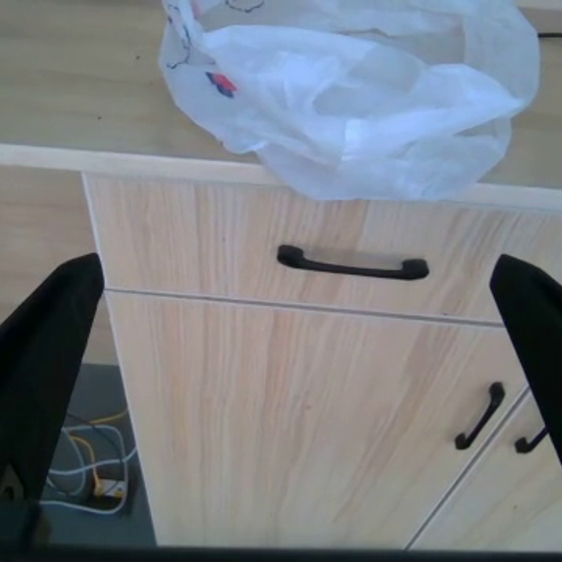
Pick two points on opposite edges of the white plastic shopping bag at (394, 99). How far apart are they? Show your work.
Physical size ≈ 23.7 cm
Edges: (175, 99), (529, 99)
Size in the image = 529 - 175 = 354 px
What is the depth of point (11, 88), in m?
0.448
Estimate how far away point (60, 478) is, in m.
1.111
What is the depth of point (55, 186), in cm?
92.1
